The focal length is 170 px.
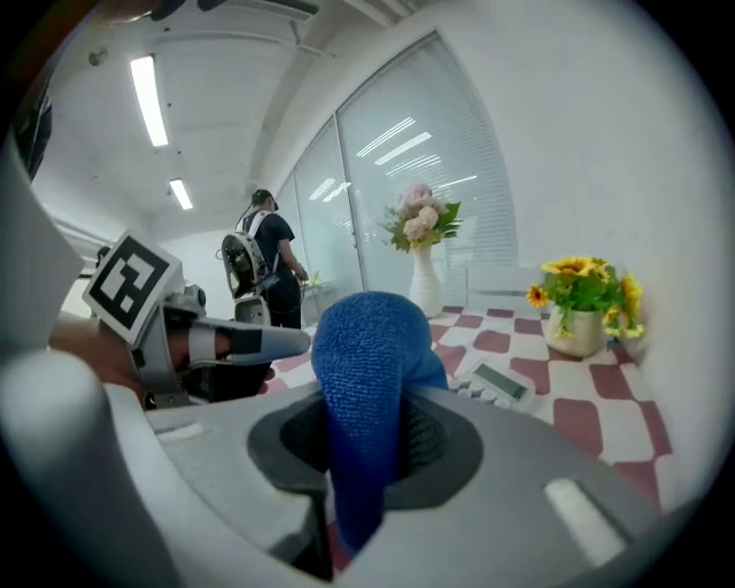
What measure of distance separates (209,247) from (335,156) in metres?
3.909

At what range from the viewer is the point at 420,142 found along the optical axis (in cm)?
78.0

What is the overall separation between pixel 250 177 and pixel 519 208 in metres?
4.780

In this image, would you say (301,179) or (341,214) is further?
(301,179)

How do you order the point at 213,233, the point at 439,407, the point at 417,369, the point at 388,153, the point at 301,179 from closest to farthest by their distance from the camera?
1. the point at 439,407
2. the point at 417,369
3. the point at 388,153
4. the point at 301,179
5. the point at 213,233

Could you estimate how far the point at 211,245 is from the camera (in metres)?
3.200

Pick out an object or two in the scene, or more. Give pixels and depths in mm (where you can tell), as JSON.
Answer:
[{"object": "person", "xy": [265, 270]}, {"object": "calculator", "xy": [496, 386], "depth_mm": 169}, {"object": "cloth", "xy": [365, 369], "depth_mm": 76}]

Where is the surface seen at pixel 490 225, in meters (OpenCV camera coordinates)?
(0.560, -0.314, 0.666)

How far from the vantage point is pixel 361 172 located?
116.6 cm

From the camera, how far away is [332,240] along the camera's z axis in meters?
1.653

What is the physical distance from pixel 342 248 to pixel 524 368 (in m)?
1.530

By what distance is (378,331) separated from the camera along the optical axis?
85 millimetres

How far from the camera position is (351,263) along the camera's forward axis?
1505 mm

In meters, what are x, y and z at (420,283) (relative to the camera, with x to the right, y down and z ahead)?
(0.145, -0.031, 0.466)

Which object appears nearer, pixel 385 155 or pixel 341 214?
pixel 385 155

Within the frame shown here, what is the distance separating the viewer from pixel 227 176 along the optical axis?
273.1 centimetres

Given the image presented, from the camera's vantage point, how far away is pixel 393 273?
1.195 meters

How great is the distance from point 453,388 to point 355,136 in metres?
1.662
